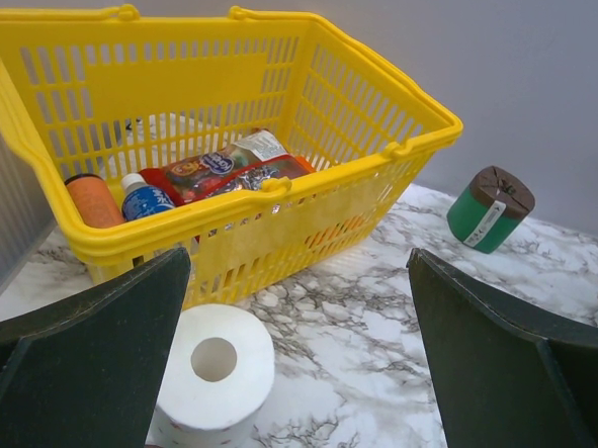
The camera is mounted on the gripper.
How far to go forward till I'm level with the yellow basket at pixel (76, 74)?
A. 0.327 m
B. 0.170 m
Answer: A
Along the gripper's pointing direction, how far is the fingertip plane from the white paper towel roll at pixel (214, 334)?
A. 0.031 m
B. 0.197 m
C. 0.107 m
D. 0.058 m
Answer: D
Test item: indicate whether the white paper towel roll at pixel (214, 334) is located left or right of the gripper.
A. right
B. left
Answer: B
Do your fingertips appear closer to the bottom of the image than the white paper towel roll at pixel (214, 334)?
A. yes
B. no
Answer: B
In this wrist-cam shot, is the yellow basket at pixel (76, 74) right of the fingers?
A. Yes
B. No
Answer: B
